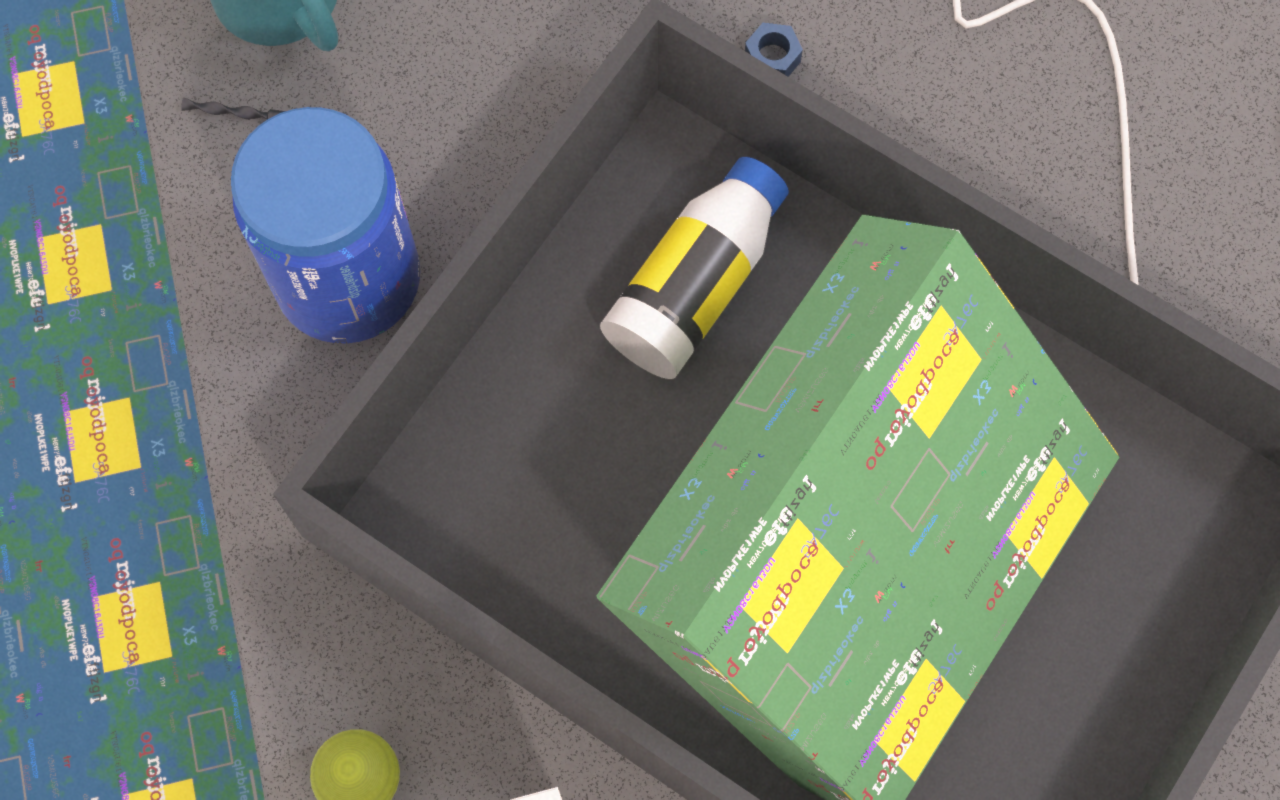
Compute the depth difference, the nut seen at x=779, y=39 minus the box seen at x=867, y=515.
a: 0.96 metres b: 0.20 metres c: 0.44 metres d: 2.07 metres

b

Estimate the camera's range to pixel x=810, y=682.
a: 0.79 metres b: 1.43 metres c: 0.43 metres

a

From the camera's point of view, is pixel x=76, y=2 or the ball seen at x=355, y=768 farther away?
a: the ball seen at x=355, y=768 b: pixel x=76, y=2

b

